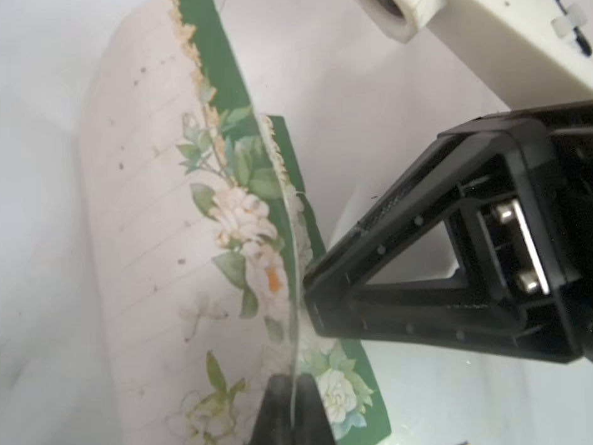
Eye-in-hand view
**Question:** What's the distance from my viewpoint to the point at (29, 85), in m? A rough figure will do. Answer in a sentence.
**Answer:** The point at (29, 85) appears at a camera distance of 0.14 m.

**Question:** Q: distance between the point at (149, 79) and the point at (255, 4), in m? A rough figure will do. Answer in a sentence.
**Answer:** In the real scene, the point at (149, 79) and the point at (255, 4) are separated by 0.11 m, point to point.

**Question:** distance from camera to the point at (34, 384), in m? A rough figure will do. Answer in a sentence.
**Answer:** The distance from the camera to the point at (34, 384) is 0.12 m.

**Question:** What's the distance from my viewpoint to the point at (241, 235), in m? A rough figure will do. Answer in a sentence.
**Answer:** The point at (241, 235) sits 0.11 m from the camera.

